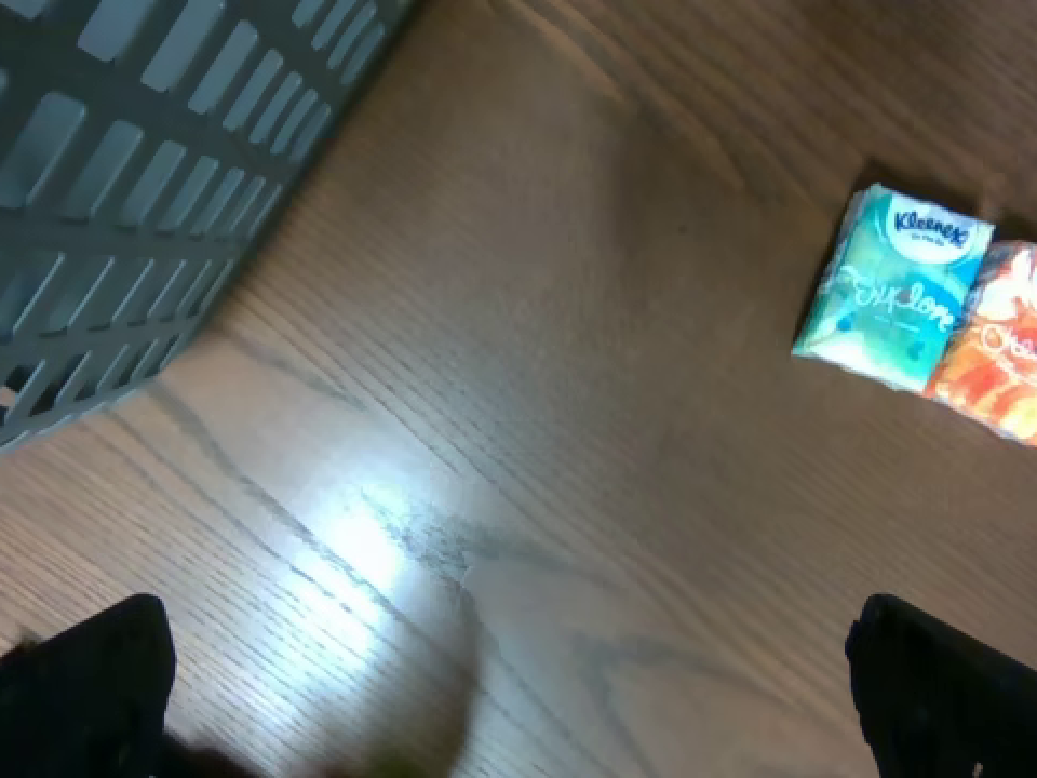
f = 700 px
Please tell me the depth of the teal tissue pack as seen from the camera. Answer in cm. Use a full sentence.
The estimated depth of the teal tissue pack from the camera is 28.4 centimeters.
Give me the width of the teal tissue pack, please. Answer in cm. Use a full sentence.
The teal tissue pack is approximately 5.5 centimeters in width.
